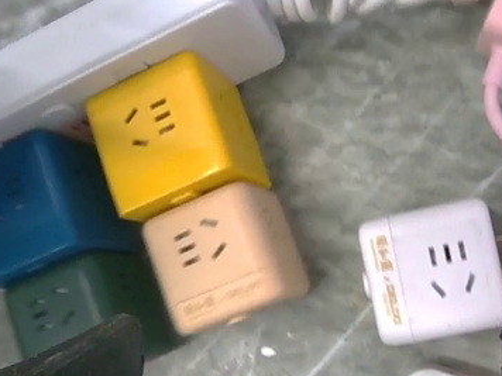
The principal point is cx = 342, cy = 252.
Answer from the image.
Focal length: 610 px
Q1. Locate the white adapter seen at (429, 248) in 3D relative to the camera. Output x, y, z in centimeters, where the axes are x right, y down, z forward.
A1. [3.7, -0.2, 26.4]

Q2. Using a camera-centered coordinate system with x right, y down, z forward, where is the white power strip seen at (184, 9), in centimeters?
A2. [-6.7, -10.3, 25.9]

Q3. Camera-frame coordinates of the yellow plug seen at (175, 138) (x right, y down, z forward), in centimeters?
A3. [-7.4, -5.0, 27.2]

